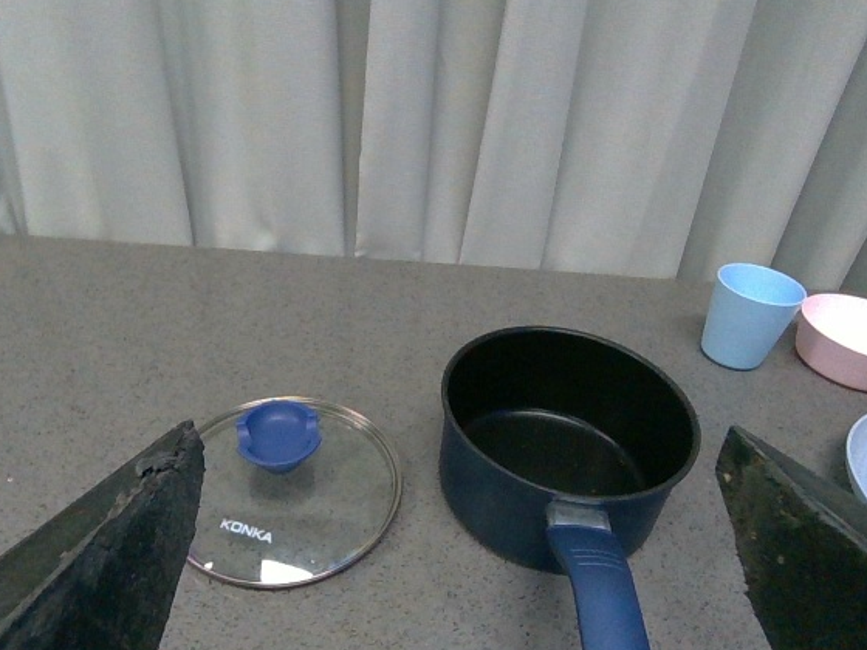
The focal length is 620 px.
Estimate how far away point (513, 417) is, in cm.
50.8
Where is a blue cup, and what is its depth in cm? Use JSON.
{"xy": [756, 302], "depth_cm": 54.5}
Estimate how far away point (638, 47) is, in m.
0.60
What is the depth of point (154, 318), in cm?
60.8
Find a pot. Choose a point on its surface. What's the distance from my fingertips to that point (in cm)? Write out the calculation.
Where the fingertips would meet: at (461, 443), depth ≈ 10.2 cm
Pot: at (570, 441), depth ≈ 48.9 cm
Ahead = object depth − fingertip depth = 48.9 − 10.2 = 38.7 cm
Right of the fingertips ≈ 12.6 cm
Down from the fingertips ≈ 6.9 cm
Straight-line distance = √(ahead² + right² + down²) = √(38.7² + 12.6² + 6.9²) = 41.3 cm
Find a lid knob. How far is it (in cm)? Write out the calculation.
Location: (277, 431)
Edges: (239, 442), (319, 432)
Size in the image = √((319 − 239)² + (442 − 432)²) = 81 px
Actual size ≈ 5.2 cm
Depth = focal length × actual size ÷ size in the image = 620 × 5.2 ÷ 81 = 39.8 cm
